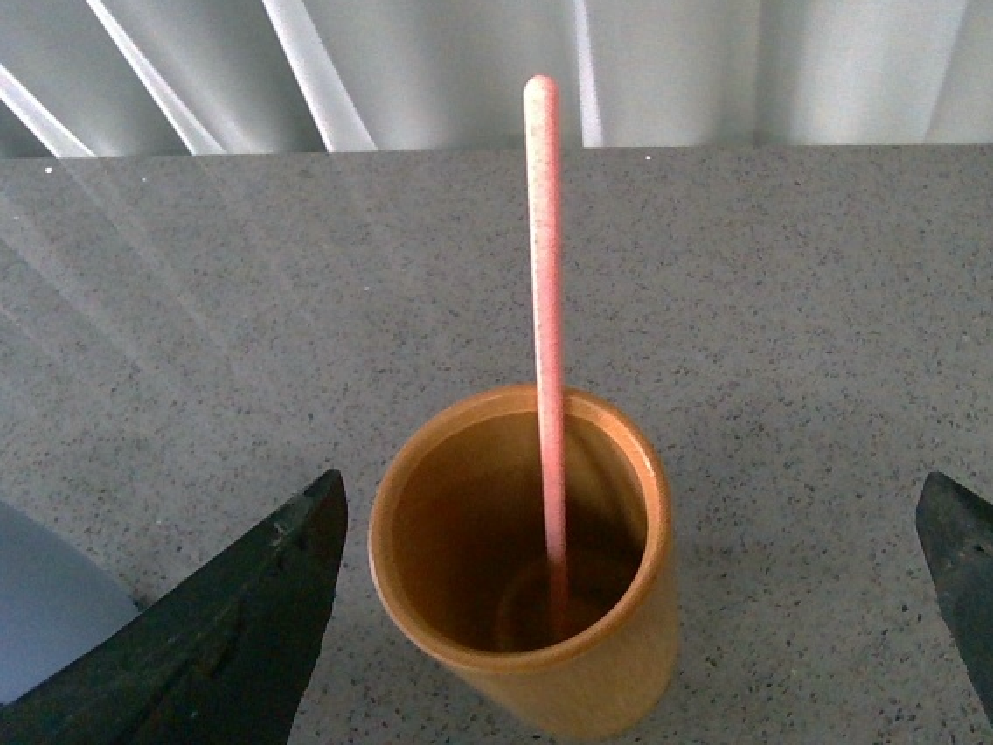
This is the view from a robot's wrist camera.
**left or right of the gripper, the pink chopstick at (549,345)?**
Left.

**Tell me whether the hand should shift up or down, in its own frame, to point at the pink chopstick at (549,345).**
Down.

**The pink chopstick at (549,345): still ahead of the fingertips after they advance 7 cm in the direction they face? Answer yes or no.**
Yes.

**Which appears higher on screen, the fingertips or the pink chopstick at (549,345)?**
The pink chopstick at (549,345).

